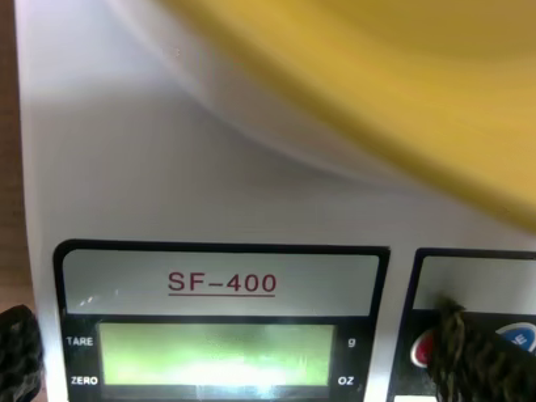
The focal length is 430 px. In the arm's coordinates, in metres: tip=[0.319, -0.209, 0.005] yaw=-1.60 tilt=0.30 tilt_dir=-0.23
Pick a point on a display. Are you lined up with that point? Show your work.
Display: pixel (268, 356)
Where the gripper would land: (242, 339)
Gap right in the picture ≈ 0.005 m
Gap up in the picture ≈ -0.003 m
Picture right, in the arm's axes = (cos(yaw), sin(yaw)) = (cos(-1.60), sin(-1.60)) = (-0.029, -1.000)
Picture up, in the arm's axes = (-sin(yaw), cos(yaw)) = (1.000, -0.029)
Move = gap right · picture right + gap up · picture up = 0.005 · (-0.029, -1.000) + (-0.003) · (1.000, -0.029) = (-0.003, -0.005) m
Goal = tip + move = (0.319, -0.209) + (-0.003, -0.005) = (0.316, -0.214) m
Length of the move = √((-0.003)² + (-0.005)²) = 0.006 m
Lined up (within 0.02 m)? 0.006 < 0.02, so yes
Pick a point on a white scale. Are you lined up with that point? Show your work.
White scale: pixel (227, 259)
Where the gripper would land: (242, 339)
Gap right in the picture ≈ -0.004 m
Gap up in the picture ≈ 0.021 m
Picture right, in the arm's axes = (cos(yaw), sin(yaw)) = (cos(-1.60), sin(-1.60)) = (-0.029, -1.000)
Picture up, in the arm's axes = (-sin(yaw), cos(yaw)) = (1.000, -0.029)
Move = gap right · picture right + gap up · picture up = -0.004 · (-0.029, -1.000) + 0.021 · (1.000, -0.029) = (0.021, 0.003) m
Goal = tip + move = (0.319, -0.209) + (0.021, 0.003) = (0.340, -0.206) m
Length of the move = √(0.021² + 0.003²) = 0.021 m
Lined up (within 0.02 m)? 0.021 ≥ 0.02, so no
